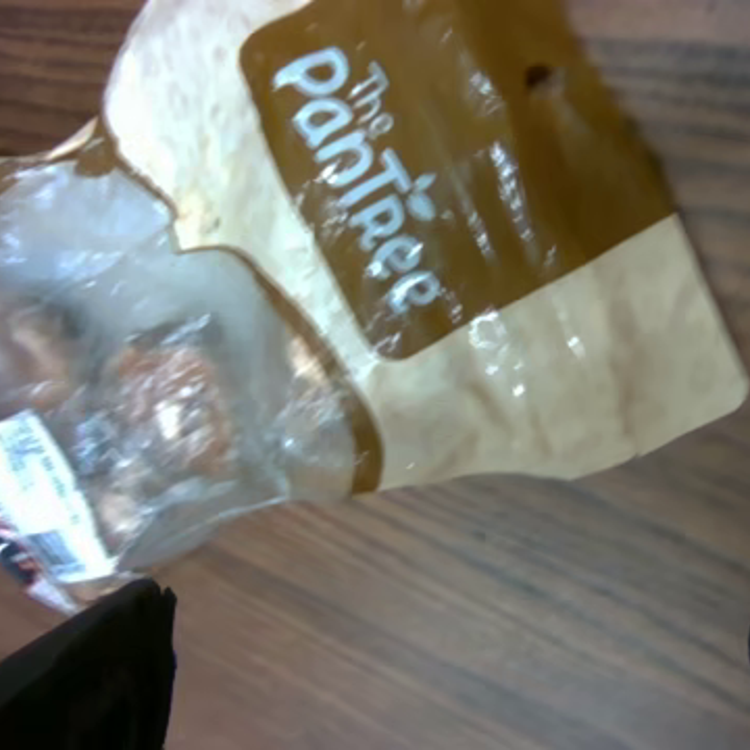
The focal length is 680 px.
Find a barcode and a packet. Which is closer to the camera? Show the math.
Barcode: at (48, 542), depth ≈ 18.3 cm
Packet: at (409, 173), depth ≈ 13.5 cm
Comparison: 13.5 < 18.3
Closer to the camera: packet
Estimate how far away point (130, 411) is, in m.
0.17
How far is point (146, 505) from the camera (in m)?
0.17
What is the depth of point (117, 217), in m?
0.17
